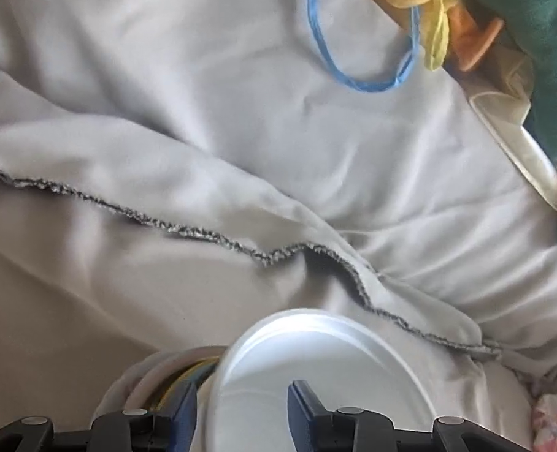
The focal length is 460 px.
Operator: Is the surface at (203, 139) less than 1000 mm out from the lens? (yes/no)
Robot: Yes
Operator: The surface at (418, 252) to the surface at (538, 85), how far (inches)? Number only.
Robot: 11.4
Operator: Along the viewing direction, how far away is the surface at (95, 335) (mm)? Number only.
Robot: 283
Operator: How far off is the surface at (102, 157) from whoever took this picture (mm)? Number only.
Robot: 400
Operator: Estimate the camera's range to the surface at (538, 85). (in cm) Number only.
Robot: 49.4
